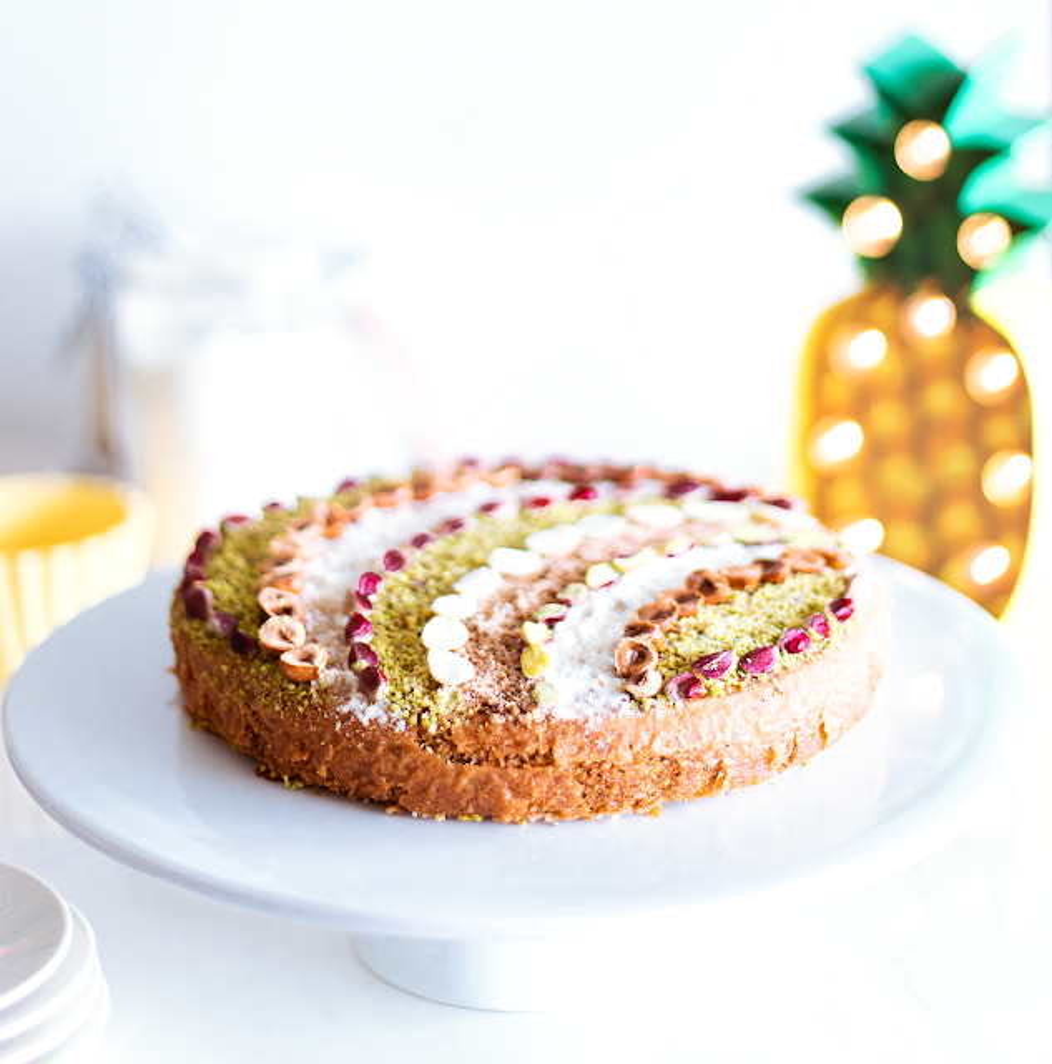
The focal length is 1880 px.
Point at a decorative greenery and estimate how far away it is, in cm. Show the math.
Position in the image: (963, 177)
Opposite edges: (926, 44), (956, 300)
Apparent size = √((956 − 926)² + (300 − 44)²) = 258 px
Physical size ≈ 11.4 cm
Depth = focal length × physical size ÷ apparent size = 1880 × 11.4 ÷ 258 = 83.1 cm
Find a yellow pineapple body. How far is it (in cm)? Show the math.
Position in the image: (918, 439)
Opposite edges: (848, 300), (1001, 612)
Apparent size = √((1001 − 848)² + (612 − 300)²) = 347 px
Physical size ≈ 16.2 cm
Depth = focal length × physical size ÷ apparent size = 1880 × 16.2 ÷ 347 = 87.8 cm
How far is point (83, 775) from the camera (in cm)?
59.0
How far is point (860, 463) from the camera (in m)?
0.893
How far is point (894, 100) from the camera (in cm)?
83.8
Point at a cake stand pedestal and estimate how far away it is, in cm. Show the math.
Position in the image: (494, 971)
Opposite edges: (358, 955), (624, 968)
Apparent size = √((624 − 358)² + (968 − 955)²) = 266 px
Physical size ≈ 8.6 cm
Depth = focal length × physical size ÷ apparent size = 1880 × 8.6 ÷ 266 = 60.8 cm
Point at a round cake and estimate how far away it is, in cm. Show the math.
Position in the image: (526, 637)
Opposite edges: (172, 637), (884, 637)
Apparent size = 884 − 172 = 712 px
Physical size ≈ 23.3 cm
Depth = focal length × physical size ÷ apparent size = 1880 × 23.3 ÷ 712 = 61.5 cm
